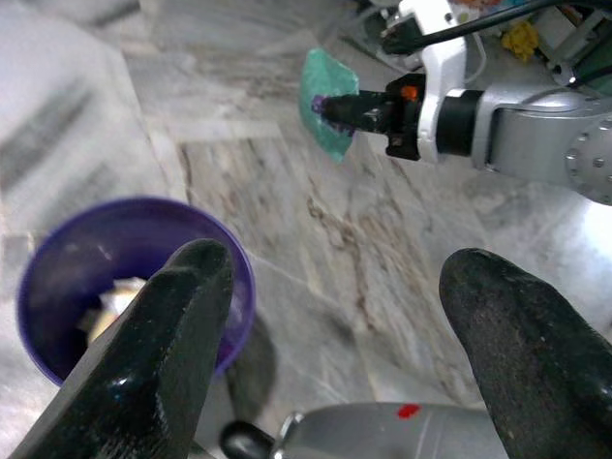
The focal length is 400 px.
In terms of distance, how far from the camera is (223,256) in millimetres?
93

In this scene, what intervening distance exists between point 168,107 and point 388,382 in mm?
894

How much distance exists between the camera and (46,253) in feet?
1.591

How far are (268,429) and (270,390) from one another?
0.070m

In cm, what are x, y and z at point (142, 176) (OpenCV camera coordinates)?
(-38.5, -12.4, 92.2)

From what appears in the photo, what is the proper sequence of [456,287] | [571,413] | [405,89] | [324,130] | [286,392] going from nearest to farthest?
[571,413], [456,287], [405,89], [324,130], [286,392]

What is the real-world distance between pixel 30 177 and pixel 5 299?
0.907ft

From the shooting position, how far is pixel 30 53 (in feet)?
3.181

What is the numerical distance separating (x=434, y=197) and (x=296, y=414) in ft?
3.323

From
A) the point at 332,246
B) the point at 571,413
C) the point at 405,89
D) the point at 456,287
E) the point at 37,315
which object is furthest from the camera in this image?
the point at 332,246

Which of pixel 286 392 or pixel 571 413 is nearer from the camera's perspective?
pixel 571 413

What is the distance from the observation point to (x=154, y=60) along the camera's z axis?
111.6 cm

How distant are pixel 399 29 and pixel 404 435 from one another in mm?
280

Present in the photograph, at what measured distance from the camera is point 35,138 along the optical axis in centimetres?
87.0

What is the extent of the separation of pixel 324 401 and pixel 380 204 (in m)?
0.589

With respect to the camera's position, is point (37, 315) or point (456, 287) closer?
point (456, 287)

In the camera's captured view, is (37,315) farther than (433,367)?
No

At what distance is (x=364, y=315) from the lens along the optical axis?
945 mm

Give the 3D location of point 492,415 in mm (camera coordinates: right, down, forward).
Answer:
(37, 37, 77)

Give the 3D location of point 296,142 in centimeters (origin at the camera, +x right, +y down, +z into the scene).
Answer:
(-2.8, -25.9, 117.3)

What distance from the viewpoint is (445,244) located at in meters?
1.187

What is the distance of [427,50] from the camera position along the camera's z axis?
25.6 centimetres

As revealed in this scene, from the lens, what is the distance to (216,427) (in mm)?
708
